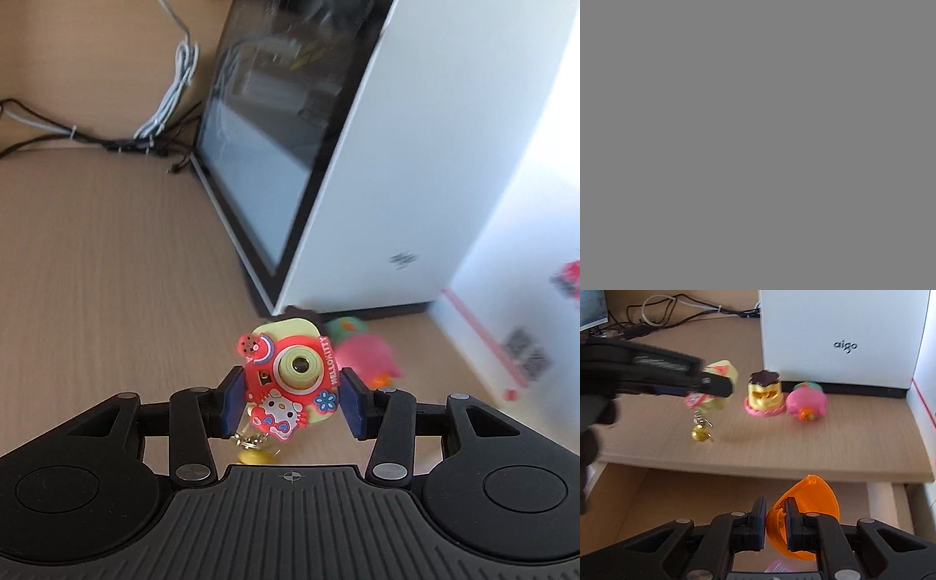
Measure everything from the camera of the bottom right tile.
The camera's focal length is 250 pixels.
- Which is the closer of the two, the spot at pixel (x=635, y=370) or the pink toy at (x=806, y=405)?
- the spot at pixel (x=635, y=370)
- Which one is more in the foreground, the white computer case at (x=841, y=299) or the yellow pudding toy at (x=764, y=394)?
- the white computer case
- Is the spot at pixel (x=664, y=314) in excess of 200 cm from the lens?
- no
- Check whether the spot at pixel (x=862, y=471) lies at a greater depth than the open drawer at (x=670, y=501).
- no
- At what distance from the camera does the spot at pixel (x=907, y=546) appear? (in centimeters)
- 7 cm
